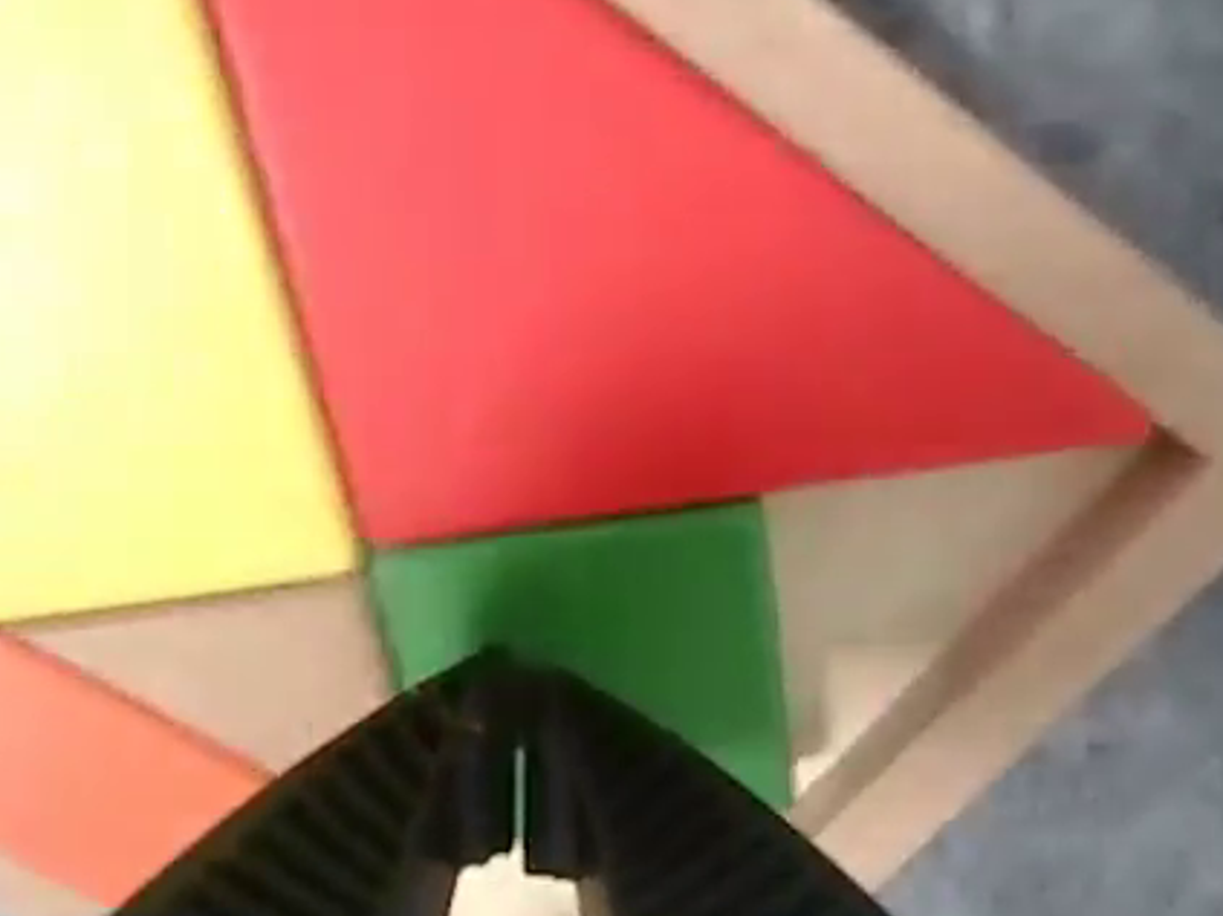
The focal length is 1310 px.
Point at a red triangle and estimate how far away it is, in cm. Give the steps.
Location: (562, 232)
Opposite edges: (353, 505), (687, 68)
Size in the image = √((687 − 353)² + (505 − 68)²) = 550 px
Actual size ≈ 4.8 cm
Distance from the camera = focal length × actual size ÷ size in the image = 1310 × 4.8 ÷ 550 = 11.4 cm
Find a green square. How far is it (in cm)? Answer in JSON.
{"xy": [617, 625], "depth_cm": 12.4}
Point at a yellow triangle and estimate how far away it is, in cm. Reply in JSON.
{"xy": [41, 316], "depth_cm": 11.2}
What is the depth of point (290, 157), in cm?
10.6
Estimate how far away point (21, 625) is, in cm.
12.6
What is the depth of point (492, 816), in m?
0.115
